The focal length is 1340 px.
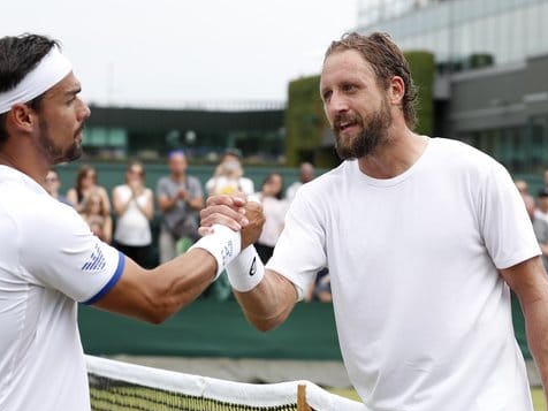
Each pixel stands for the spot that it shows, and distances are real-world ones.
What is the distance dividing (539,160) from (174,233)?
2800 centimetres

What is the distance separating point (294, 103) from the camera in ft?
184

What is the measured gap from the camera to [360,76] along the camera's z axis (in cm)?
419

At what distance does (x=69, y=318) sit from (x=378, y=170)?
116 cm

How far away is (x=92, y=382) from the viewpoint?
25.4 feet

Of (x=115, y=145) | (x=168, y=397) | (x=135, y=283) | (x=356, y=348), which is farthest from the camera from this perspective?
(x=115, y=145)

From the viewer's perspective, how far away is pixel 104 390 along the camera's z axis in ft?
24.8

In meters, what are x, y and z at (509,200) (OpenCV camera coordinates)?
(0.70, -0.01, 3.99)

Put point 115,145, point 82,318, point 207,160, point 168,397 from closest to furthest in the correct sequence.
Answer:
1. point 168,397
2. point 82,318
3. point 207,160
4. point 115,145

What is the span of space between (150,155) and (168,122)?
4.77 metres

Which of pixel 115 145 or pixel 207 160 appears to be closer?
pixel 207 160

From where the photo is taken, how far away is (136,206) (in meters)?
13.6

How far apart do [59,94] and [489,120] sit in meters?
42.4

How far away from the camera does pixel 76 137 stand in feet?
11.8

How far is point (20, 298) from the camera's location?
3.41 meters

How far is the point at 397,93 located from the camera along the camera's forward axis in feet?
14.1

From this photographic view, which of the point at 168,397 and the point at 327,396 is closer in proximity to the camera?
the point at 327,396

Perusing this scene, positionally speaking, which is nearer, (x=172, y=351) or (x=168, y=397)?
(x=168, y=397)

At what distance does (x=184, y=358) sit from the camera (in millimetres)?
12887

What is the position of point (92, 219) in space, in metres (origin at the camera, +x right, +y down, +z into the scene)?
(-1.75, 0.13, 12.86)

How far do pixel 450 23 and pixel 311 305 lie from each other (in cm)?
3960

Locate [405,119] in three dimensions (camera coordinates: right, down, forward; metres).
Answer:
(0.42, -0.28, 4.32)

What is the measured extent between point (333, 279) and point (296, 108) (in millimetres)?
51615
